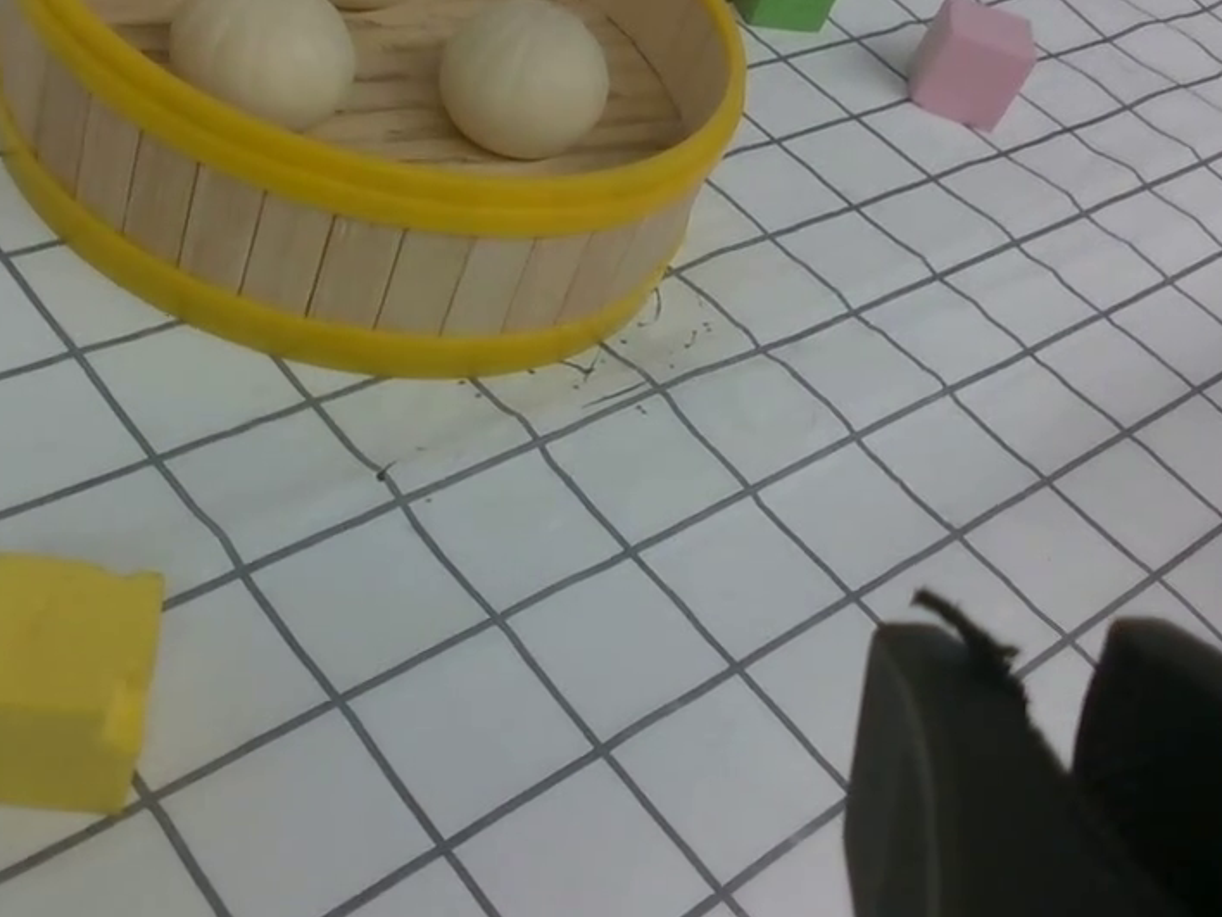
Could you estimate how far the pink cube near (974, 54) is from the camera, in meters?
about 0.604 m

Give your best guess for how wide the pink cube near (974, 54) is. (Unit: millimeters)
about 41 mm

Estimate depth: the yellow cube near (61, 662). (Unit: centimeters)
about 29.5 cm

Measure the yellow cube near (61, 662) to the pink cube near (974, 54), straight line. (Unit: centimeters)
about 45.2 cm

